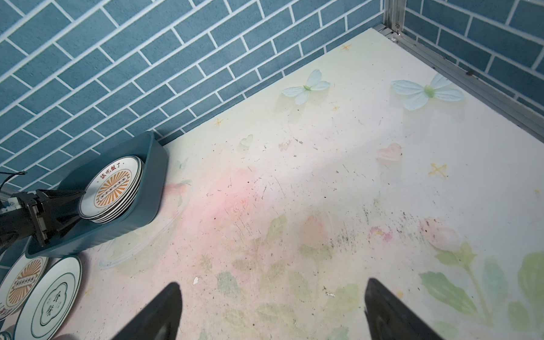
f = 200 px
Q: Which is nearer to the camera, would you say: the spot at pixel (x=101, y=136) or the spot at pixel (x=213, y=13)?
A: The spot at pixel (x=213, y=13)
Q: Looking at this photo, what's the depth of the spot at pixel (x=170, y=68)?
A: About 20 inches
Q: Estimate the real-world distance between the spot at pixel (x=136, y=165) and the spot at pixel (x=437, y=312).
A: About 25 inches
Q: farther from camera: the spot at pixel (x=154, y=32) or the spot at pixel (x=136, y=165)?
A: The spot at pixel (x=136, y=165)
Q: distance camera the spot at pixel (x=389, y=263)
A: About 11 inches
